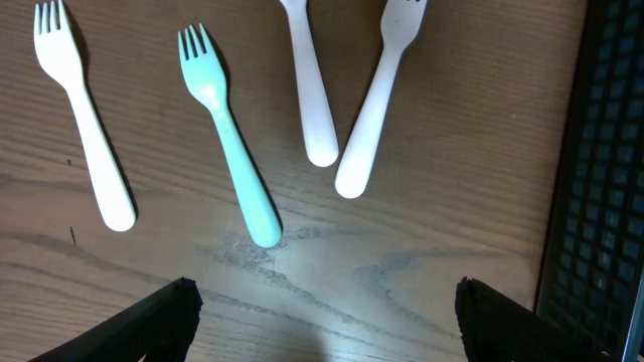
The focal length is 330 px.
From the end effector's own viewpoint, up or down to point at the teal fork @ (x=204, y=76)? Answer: Up
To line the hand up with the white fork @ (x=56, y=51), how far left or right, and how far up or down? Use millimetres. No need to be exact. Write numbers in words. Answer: Left one hundred seventy-four millimetres and up fifty-five millimetres
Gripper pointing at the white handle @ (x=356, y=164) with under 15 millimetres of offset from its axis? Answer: No
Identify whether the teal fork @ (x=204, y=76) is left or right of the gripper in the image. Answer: Left
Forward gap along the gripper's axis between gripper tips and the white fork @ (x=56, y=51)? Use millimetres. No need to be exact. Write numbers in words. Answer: One hundred fifty-six millimetres
